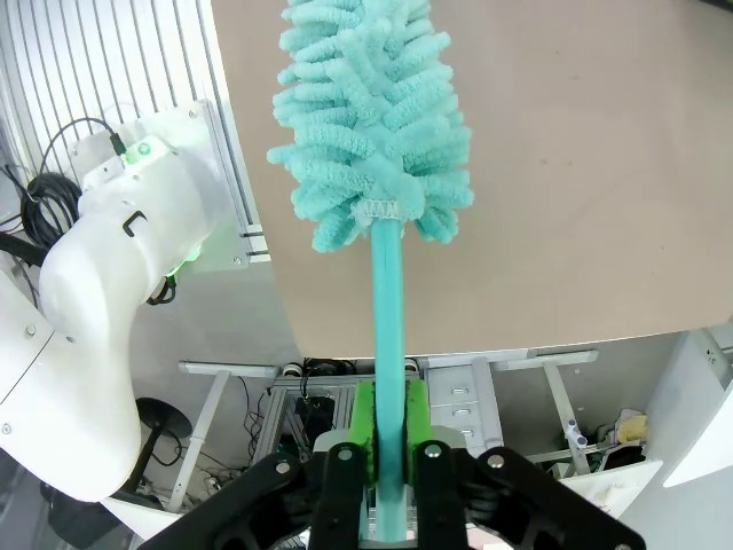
<question>What is the depth value of point 299,265 in m? Round it. Number only.</question>
<answer>0.42</answer>
<question>Between point 499,33 and point 299,265, how far is it in m? Round it. Number only.</question>
<answer>0.29</answer>
<question>Estimate the real-world distance between point 237,308 and point 118,130. Give it in m. Round it. Number only.</question>
<answer>0.99</answer>
<question>Can you tell if point 656,317 is more than 0.2 metres away from the camera? Reply YES or NO.</question>
<answer>YES</answer>
